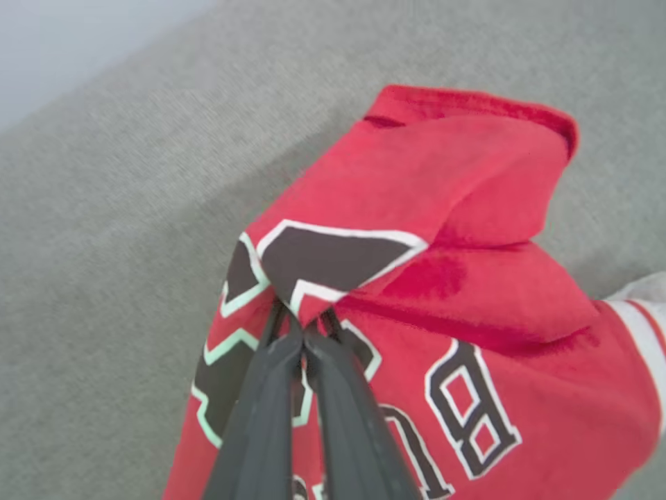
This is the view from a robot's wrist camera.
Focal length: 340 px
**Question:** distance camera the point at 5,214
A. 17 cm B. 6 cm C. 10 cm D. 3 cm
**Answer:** A.

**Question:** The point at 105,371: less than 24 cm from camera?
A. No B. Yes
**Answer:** B.

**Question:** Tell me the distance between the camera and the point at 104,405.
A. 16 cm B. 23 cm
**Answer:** A.

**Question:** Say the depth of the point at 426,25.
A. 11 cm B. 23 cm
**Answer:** B.

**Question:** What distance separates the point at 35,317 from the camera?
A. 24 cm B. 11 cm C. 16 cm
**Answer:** C.

